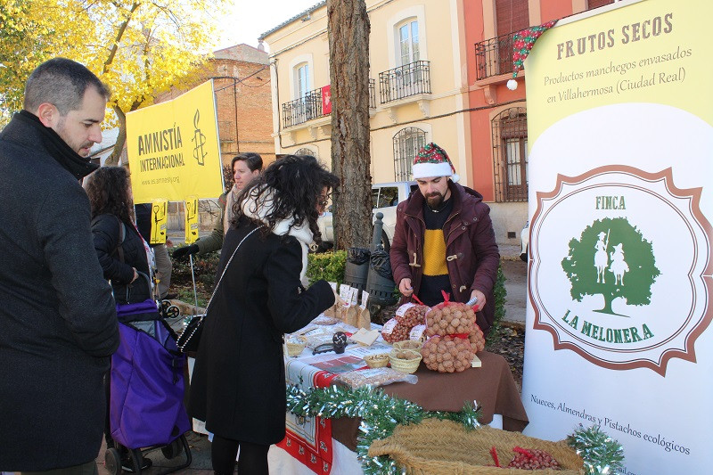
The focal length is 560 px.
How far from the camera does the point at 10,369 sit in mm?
1644

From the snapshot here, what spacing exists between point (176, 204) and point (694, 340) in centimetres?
2721

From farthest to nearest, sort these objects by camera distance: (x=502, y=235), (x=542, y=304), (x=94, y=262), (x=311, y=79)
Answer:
(x=311, y=79) > (x=502, y=235) > (x=542, y=304) > (x=94, y=262)

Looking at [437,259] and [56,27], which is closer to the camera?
[437,259]

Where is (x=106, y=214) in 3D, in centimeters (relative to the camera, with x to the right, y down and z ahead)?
(-151, -14, 339)

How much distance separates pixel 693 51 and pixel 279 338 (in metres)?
2.05

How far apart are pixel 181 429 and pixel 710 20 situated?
335 centimetres

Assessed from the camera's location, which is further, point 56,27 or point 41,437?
point 56,27

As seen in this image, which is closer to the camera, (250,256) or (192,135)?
(250,256)

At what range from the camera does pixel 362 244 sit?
218 inches

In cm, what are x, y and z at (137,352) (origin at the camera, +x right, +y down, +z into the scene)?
(-125, 65, 319)

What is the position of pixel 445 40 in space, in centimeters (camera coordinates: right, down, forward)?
(234, -520, 1480)

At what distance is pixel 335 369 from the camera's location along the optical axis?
2506mm

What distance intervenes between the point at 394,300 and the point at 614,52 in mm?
1913

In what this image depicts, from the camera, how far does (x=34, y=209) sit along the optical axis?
1.58 meters

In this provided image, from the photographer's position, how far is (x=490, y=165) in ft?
46.4

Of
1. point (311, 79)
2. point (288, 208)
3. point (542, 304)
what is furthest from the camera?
point (311, 79)

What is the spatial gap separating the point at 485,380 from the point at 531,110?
1475mm

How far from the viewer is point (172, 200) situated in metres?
5.14

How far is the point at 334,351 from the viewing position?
9.15 ft

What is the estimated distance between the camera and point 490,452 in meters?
2.18

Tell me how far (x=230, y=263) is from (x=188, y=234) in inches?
111

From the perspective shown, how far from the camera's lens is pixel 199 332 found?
2633 mm
